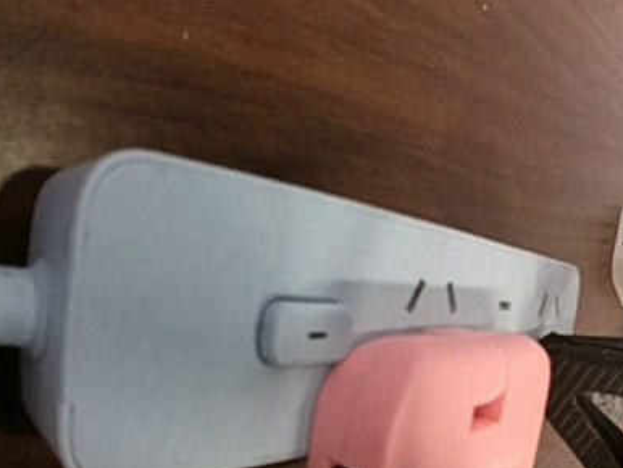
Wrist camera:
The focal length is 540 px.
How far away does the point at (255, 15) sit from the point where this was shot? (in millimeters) 107 mm
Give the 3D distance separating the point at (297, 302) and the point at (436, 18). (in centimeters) 11.1 cm
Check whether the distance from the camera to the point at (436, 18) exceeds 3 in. yes
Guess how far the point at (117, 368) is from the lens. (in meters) 0.061 m
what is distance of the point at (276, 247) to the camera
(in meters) 0.078 m
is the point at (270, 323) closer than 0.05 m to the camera no
